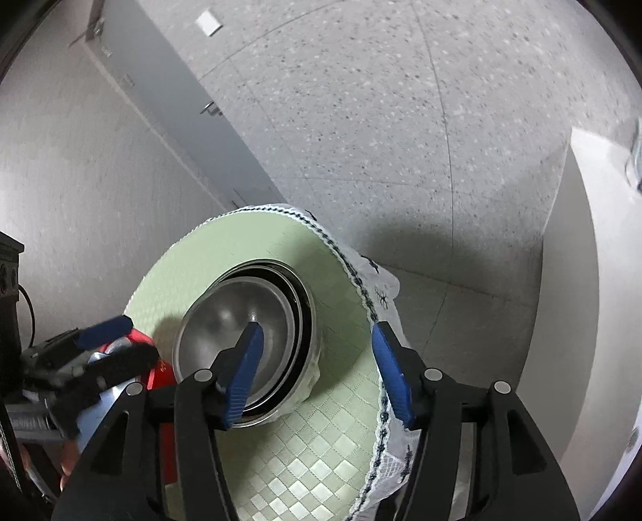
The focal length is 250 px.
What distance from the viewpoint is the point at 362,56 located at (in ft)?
1.384

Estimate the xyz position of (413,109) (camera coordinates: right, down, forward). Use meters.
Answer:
(0.238, -0.384, 0.485)

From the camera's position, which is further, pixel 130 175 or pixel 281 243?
pixel 130 175

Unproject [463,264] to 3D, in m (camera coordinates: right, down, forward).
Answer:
(0.561, -0.006, 0.824)

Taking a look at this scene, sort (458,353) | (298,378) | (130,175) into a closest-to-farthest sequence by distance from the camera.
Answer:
(298,378) → (458,353) → (130,175)

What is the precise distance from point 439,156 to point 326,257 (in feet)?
1.670

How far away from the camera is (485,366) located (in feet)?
2.390

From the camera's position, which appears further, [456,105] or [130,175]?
[130,175]

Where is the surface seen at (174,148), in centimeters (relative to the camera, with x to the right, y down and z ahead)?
(-98.0, -81.6, 137.0)

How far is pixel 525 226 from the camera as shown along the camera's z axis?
0.522 m

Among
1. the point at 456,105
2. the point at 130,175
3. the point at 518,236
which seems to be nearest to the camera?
the point at 456,105

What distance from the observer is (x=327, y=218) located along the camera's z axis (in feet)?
3.618

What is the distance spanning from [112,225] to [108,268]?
0.303 meters

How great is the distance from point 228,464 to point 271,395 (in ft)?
0.427

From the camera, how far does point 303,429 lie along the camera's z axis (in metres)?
0.170

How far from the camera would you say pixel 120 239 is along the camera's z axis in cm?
131.1

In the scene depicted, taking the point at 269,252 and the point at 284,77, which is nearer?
the point at 269,252

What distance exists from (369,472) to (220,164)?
1560 mm

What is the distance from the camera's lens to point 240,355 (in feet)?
0.298

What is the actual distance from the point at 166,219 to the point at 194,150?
0.547 meters

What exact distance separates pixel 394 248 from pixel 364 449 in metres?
0.938

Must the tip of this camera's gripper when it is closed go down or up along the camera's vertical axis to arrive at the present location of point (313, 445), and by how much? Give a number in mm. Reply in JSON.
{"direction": "down", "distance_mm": 106}

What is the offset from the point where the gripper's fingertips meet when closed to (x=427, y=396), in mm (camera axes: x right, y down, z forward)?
(35, 7, -62)

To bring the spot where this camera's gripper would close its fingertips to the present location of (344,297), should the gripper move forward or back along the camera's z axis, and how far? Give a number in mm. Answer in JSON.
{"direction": "forward", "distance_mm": 91}

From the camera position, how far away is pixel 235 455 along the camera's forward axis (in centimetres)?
17.5

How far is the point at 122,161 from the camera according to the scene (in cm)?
115.1

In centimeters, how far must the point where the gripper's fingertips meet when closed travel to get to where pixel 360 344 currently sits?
7.5
